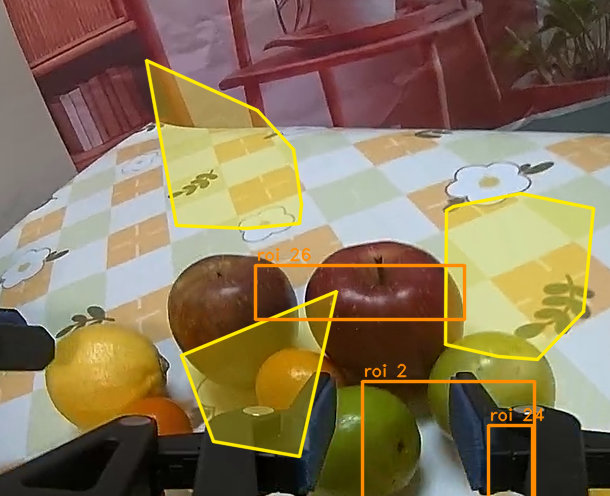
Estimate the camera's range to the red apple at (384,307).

22.0cm

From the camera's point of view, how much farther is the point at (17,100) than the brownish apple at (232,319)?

83.3cm

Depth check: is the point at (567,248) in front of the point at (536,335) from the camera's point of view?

No

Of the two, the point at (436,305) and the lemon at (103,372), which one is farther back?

The lemon at (103,372)

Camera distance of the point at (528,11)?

91.1cm

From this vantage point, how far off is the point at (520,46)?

94.2cm

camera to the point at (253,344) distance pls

24.9cm

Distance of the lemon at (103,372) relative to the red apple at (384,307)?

13.5cm

